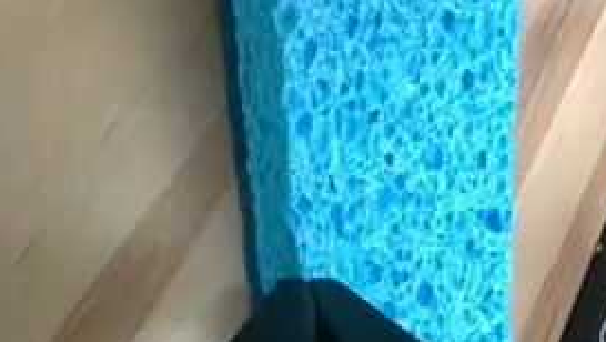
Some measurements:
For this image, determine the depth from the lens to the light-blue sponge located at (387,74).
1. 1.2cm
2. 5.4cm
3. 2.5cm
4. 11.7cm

4

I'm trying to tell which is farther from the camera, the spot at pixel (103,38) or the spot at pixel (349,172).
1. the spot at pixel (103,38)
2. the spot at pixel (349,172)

2

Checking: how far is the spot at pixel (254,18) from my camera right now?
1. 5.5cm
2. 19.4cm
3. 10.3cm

3

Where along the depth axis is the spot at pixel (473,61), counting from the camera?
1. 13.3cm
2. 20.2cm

1

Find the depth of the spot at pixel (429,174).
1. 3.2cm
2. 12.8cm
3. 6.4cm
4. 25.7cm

2

